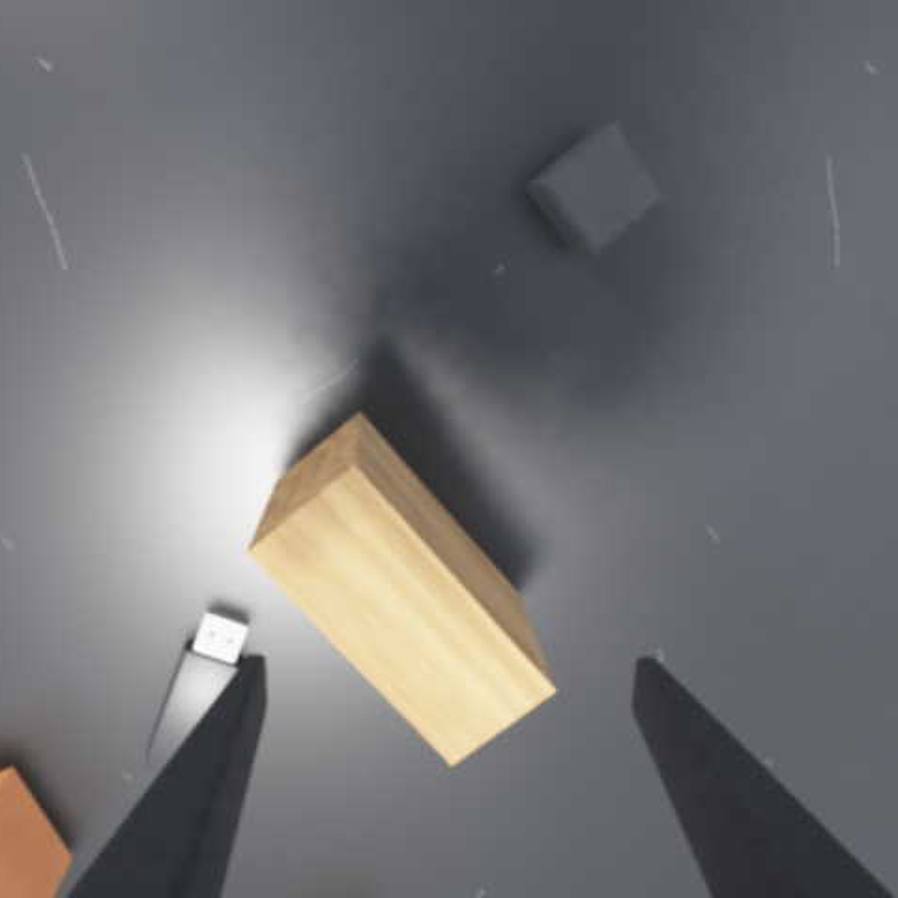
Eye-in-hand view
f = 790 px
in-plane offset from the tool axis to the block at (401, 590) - 0.9cm to the left and 0.0cm up
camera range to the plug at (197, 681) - 22.2cm
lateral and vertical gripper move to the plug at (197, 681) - 6.6cm to the left and 4.8cm down
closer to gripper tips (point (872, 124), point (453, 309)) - point (453, 309)
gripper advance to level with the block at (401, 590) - 3.4cm
